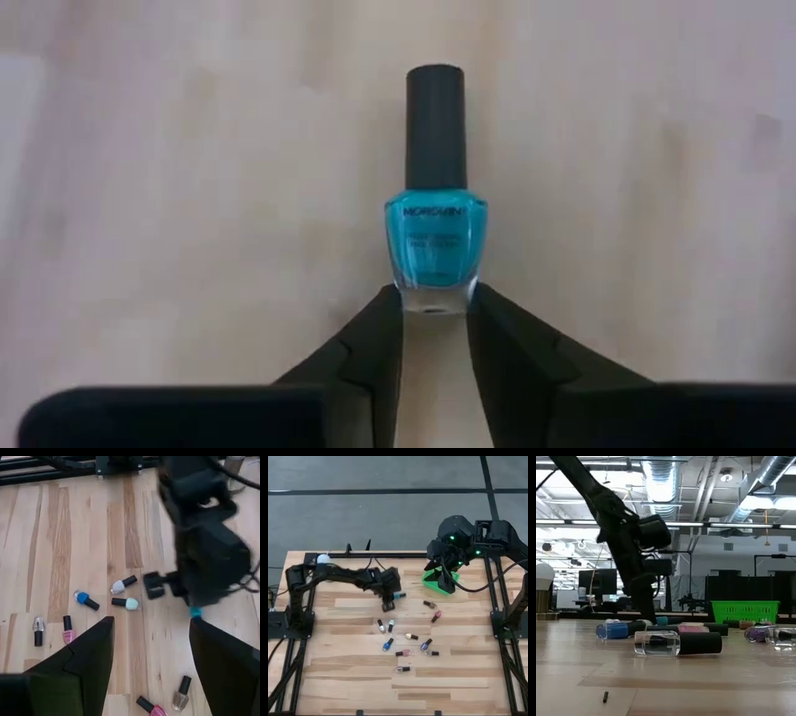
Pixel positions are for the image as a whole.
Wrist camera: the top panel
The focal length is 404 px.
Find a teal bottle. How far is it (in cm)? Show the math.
Position in the image: (434, 237)
Edges: (436, 65), (436, 313)
Apparent size = 313 − 65 = 248 px
Actual size ≈ 6.6 cm
Distance from the camera = focal length × actual size ÷ apparent size = 404 × 6.6 ÷ 248 = 10.8 cm
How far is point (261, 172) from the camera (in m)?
0.119
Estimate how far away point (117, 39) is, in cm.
12.3
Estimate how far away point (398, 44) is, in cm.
12.1
